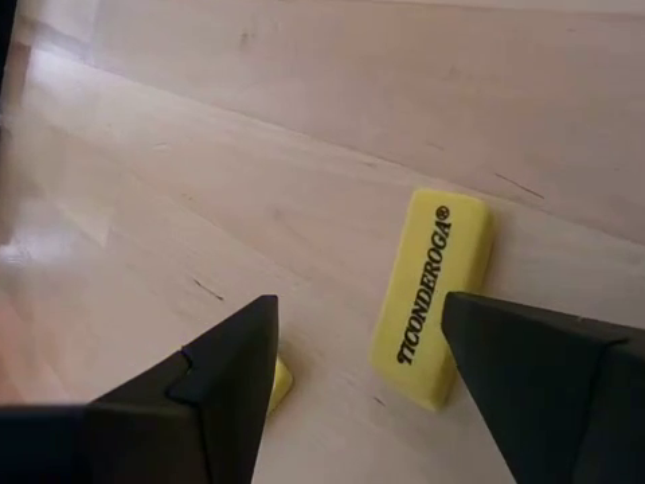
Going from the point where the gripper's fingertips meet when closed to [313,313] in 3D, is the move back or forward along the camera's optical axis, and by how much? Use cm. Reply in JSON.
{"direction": "forward", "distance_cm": 3.4}

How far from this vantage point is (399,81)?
0.127m

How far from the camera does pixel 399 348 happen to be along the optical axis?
0.382 feet

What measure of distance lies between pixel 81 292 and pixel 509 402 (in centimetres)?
24.9

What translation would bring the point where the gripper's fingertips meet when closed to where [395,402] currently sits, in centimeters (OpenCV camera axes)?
(0.9, 2.7, 1.4)

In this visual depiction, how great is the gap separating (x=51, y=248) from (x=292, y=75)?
222 millimetres

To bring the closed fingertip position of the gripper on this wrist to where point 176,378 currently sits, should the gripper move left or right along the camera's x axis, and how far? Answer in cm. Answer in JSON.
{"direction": "left", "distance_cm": 3.4}

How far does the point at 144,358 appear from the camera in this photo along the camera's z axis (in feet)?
0.682

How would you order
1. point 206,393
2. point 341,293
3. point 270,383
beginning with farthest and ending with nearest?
point 341,293 → point 270,383 → point 206,393

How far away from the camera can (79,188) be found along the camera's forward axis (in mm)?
264

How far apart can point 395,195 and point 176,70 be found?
134 mm

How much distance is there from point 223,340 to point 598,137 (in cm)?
9.0

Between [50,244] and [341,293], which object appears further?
[50,244]

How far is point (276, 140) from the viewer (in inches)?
6.23

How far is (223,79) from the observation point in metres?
0.180

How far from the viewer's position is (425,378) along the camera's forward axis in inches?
4.38

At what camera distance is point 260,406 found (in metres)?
0.089

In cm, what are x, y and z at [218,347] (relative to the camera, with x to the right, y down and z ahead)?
(-1.8, 1.8, 7.7)

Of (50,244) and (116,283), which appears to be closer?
(116,283)

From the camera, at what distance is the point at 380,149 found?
13.0 centimetres

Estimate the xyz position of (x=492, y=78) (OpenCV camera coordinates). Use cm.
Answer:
(4.3, -4.1, 11.0)

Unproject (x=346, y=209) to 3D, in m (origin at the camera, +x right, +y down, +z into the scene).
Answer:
(0.007, -0.010, 0.137)

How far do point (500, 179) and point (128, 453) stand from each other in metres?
0.097

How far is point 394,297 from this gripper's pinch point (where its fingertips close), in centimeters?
1.2

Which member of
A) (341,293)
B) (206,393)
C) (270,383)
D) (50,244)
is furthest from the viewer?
(50,244)

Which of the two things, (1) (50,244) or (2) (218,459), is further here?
(1) (50,244)

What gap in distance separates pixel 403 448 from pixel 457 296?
0.050m
